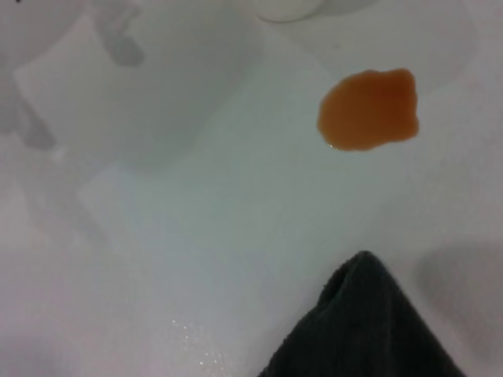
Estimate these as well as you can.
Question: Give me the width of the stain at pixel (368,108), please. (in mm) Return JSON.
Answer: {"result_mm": 46}

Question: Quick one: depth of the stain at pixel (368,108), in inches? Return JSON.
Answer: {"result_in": 9.1}

